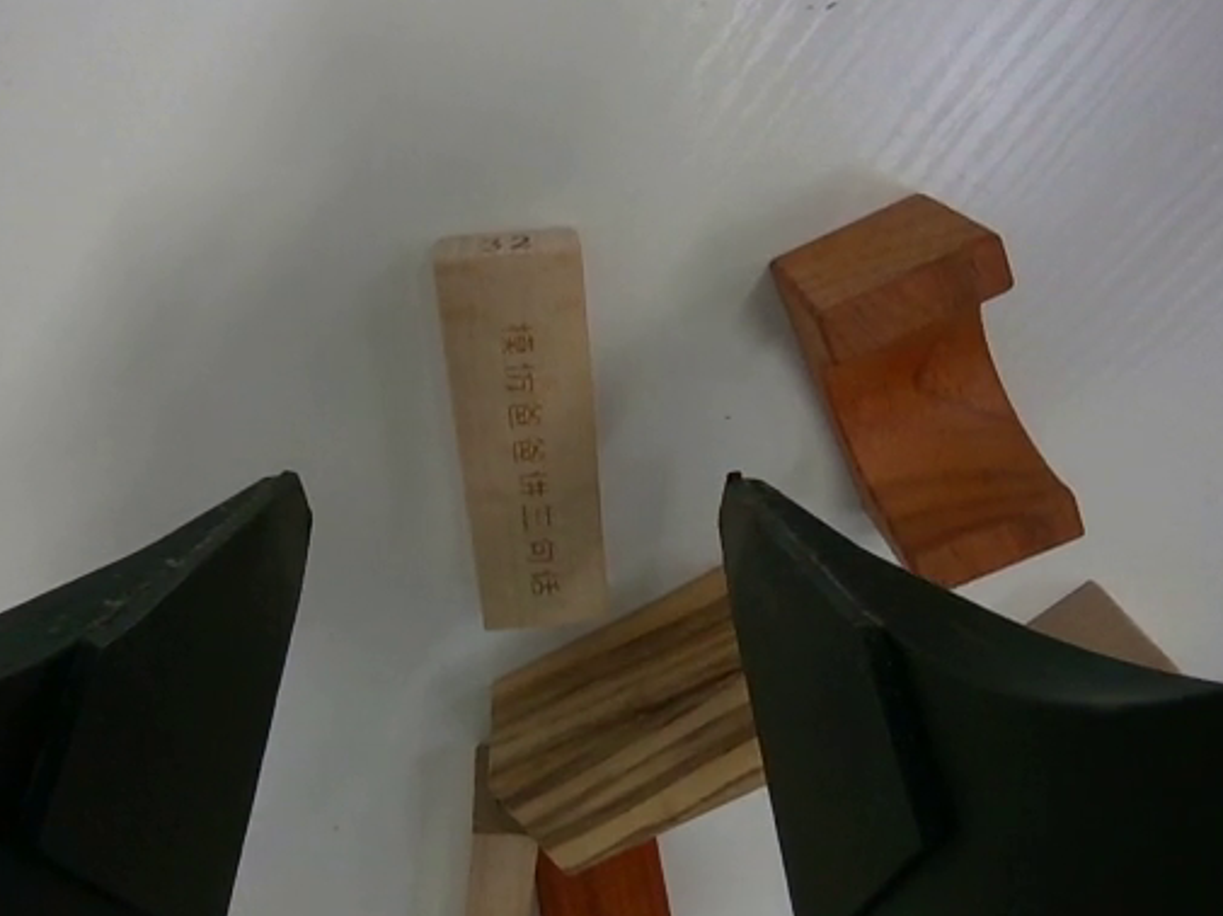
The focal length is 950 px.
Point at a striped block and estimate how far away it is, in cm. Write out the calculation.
Location: (628, 720)
Edges: (584, 638), (678, 825)
Size in the image = sqrt((678 - 584)**2 + (825 - 638)**2) = 209 px
Physical size ~ 4.0 cm
Depth = focal length * physical size / size in the image = 950 * 4.0 / 209 = 18.2 cm
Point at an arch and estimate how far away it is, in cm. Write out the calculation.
Location: (919, 381)
Edges: (869, 214), (1001, 568)
Size in the image = sqrt((1001 - 869)**2 + (568 - 214)**2) = 378 px
Physical size ~ 6.5 cm
Depth = focal length * physical size / size in the image = 950 * 6.5 / 378 = 16.3 cm
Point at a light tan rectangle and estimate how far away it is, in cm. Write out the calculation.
Location: (521, 425)
Edges: (457, 436), (597, 423)
Size in the image = sqrt((597 - 457)**2 + (436 - 423)**2) = 141 px
Physical size ~ 2.5 cm
Depth = focal length * physical size / size in the image = 950 * 2.5 / 141 = 16.8 cm
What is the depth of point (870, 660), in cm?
7.9
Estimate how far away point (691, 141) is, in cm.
16.2
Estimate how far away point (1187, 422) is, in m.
0.188
